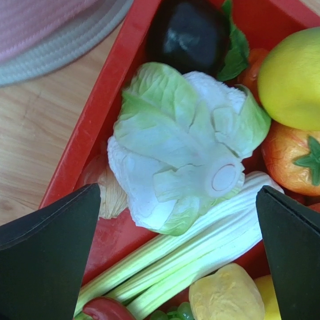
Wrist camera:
**Side of the lemon @ x=317, y=77 with respect to the end effector: left or right?**
right

**How much more forward travel do the fingers need to be level with the white-green cabbage @ x=177, y=140? In centimeters, please.**
3.7

**Quick check: fingertips to the lemon @ x=317, y=77, along the approach axis, how far? In centimeters, please.**
6.7

